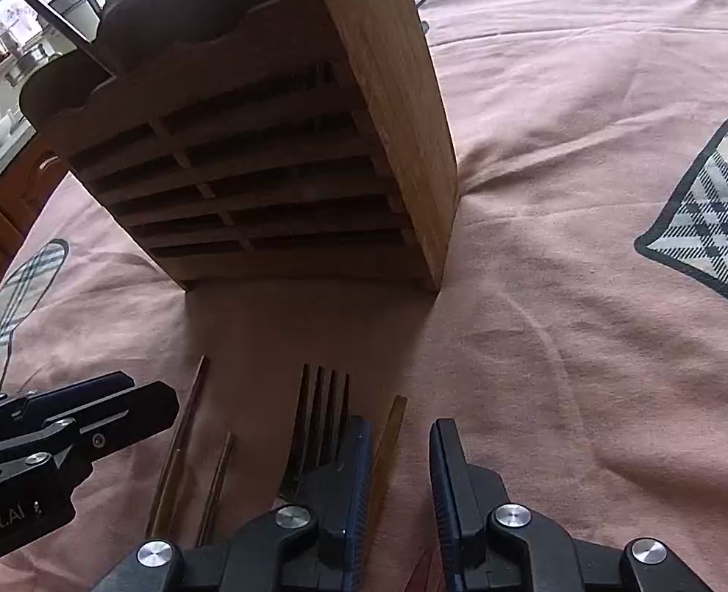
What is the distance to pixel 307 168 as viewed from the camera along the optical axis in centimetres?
13.5

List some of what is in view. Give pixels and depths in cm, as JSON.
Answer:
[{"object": "pink tablecloth", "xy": [607, 176], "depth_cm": 17.2}, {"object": "slatted wooden utensil holder", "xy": [268, 162], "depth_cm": 13.6}, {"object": "dark fork", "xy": [324, 405], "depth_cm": 15.0}, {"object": "wooden chopstick", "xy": [390, 440], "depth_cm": 13.8}]

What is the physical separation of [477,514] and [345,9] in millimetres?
116

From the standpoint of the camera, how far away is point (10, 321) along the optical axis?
29.9cm

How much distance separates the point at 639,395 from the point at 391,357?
0.277ft

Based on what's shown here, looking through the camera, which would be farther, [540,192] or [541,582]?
[540,192]

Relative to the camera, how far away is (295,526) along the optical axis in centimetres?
7.5

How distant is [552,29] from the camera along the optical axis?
27.1 centimetres

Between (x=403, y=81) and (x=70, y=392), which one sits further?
(x=70, y=392)

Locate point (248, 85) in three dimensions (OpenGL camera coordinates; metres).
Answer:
(-0.032, 0.058, -0.112)

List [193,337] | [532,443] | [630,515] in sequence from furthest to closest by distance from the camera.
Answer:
1. [193,337]
2. [532,443]
3. [630,515]

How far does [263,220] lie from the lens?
6.39 inches

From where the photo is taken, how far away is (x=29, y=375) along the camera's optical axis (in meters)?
0.236

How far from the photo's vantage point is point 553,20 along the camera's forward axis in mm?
281

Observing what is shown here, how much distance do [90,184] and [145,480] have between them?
0.128 m

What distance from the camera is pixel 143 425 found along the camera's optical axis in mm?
142

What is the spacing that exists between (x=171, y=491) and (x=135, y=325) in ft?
0.339

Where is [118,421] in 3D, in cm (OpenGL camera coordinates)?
(-8.3, -4.1, -13.2)
